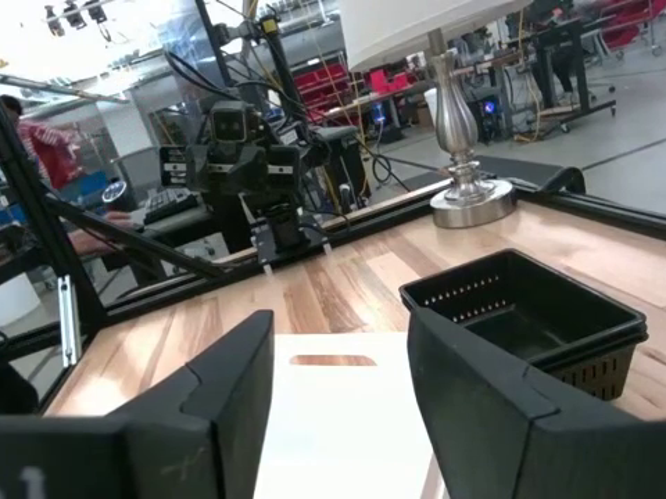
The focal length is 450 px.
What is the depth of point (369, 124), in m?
3.800
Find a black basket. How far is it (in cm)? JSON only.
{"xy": [514, 300], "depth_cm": 40.9}
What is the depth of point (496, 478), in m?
0.068
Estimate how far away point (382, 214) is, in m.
0.778
